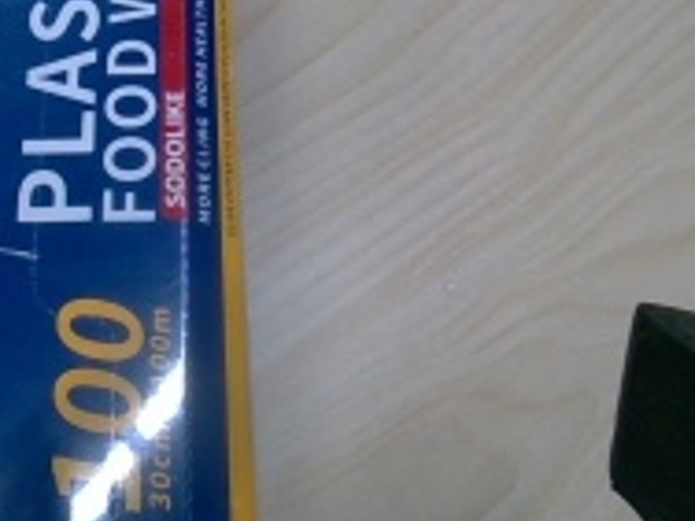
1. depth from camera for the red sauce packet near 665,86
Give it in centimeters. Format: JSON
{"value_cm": null}
